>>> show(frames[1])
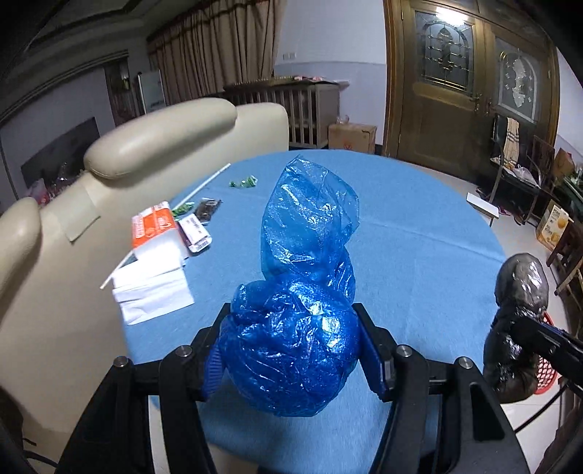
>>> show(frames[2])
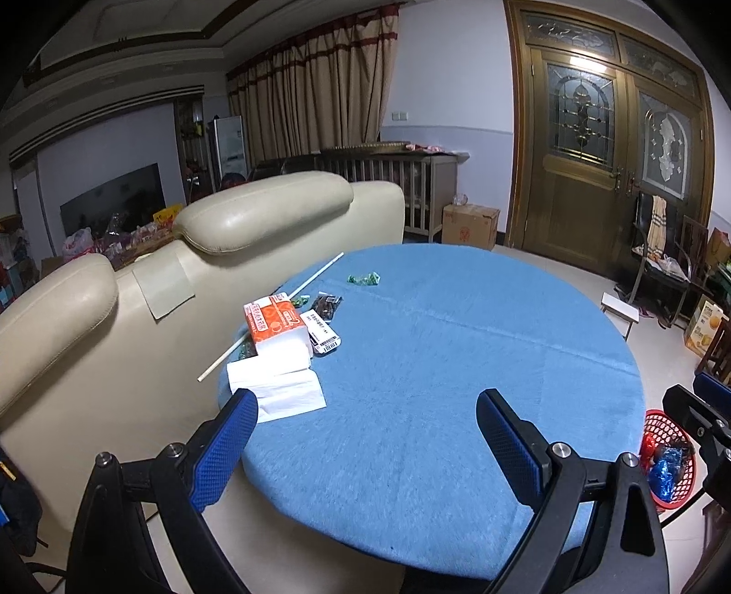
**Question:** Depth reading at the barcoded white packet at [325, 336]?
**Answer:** approx. 490 mm

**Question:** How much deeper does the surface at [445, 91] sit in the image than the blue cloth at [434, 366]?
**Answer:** approx. 1546 mm

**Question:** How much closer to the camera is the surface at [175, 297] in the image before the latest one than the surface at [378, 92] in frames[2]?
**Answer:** 1970 mm

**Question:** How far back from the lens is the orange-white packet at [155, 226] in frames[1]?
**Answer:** approx. 337 mm

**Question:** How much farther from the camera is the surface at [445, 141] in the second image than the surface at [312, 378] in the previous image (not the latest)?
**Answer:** 2211 mm

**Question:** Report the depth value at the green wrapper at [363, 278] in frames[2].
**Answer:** approx. 689 mm

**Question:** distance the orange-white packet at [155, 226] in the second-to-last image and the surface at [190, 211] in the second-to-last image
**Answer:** approx. 171 mm

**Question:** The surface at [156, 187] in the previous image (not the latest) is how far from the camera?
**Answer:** approx. 527 mm

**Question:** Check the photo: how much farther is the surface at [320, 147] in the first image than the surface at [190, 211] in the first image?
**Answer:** approx. 1584 mm

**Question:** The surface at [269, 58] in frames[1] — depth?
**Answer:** approx. 2067 mm

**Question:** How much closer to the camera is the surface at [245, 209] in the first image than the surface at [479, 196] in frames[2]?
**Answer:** 1919 mm

